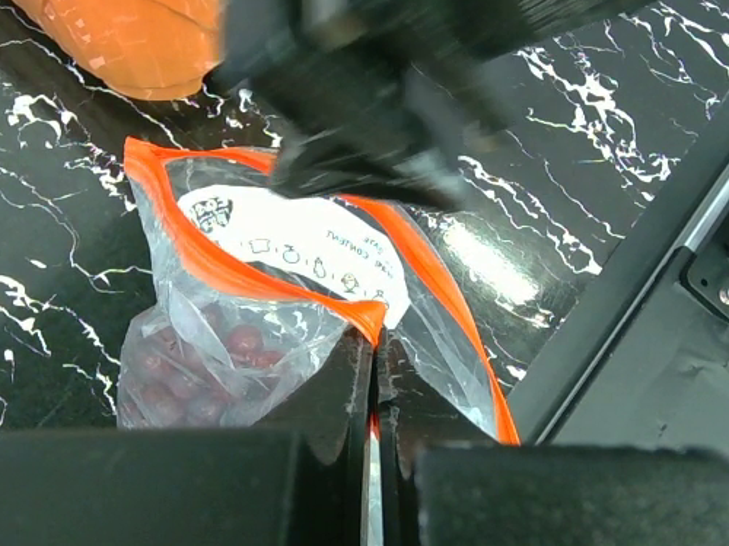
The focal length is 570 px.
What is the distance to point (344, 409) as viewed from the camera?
9.2 cm

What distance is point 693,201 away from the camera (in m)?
0.46

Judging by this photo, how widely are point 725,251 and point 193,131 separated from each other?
41.9 cm

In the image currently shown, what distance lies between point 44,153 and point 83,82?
61 mm

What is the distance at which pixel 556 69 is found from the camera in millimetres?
476

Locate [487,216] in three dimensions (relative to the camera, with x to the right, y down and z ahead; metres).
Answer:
(0.093, -0.043, 0.427)

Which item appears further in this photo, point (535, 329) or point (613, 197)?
point (613, 197)

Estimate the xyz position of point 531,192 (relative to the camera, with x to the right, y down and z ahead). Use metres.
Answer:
(0.130, -0.063, 0.438)

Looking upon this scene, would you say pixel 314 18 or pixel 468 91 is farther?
pixel 468 91

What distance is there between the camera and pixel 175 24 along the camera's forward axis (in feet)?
1.09

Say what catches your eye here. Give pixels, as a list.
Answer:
- orange zipper (441,293)

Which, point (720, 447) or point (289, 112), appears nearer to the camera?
point (289, 112)

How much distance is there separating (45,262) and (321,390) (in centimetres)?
33.6

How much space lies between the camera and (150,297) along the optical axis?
374 mm

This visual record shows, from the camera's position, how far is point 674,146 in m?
0.47

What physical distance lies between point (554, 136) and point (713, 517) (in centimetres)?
46.3

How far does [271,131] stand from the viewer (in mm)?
421

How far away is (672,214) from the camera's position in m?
0.46
